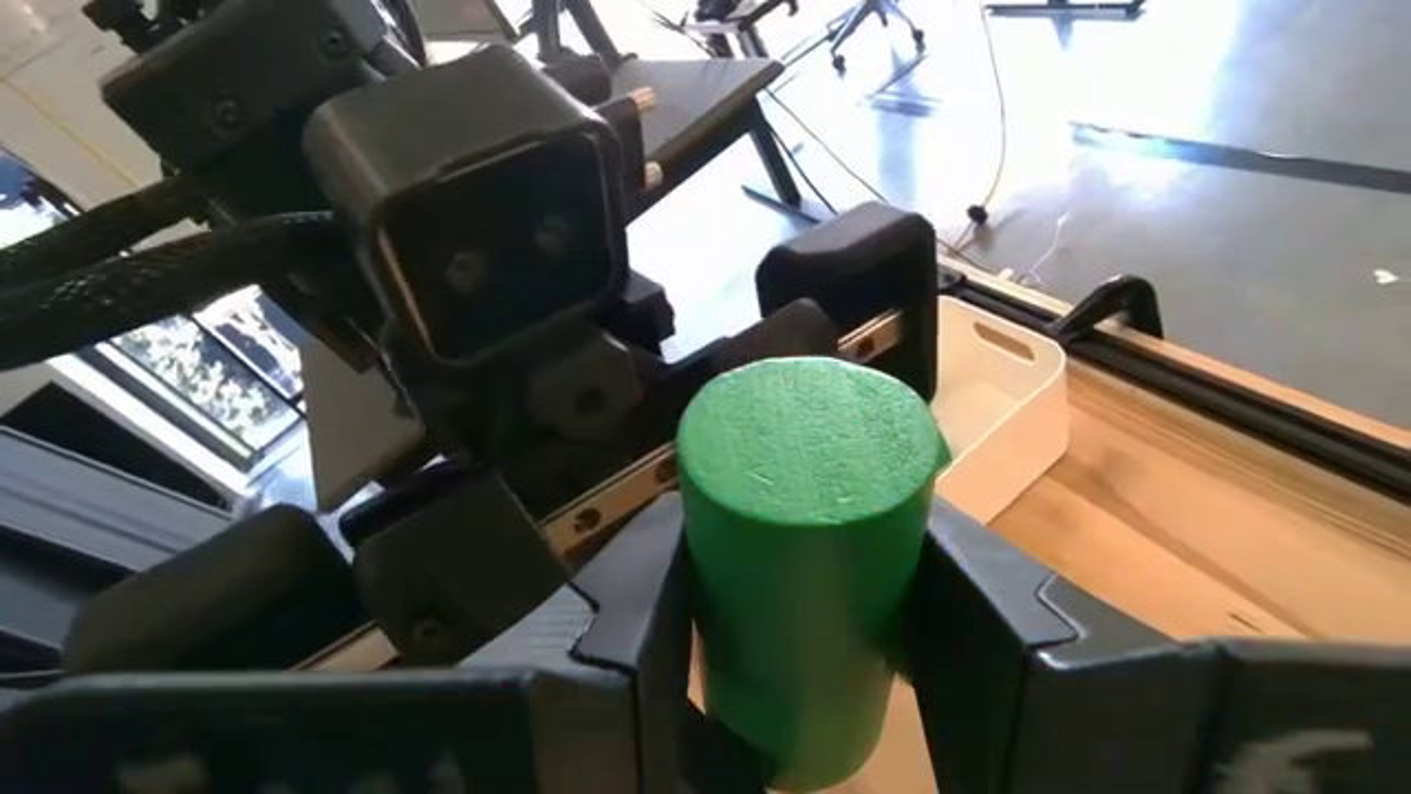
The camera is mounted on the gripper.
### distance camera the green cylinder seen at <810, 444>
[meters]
0.078 meters

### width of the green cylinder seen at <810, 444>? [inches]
1.0 inches

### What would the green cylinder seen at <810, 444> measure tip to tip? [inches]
2.1 inches

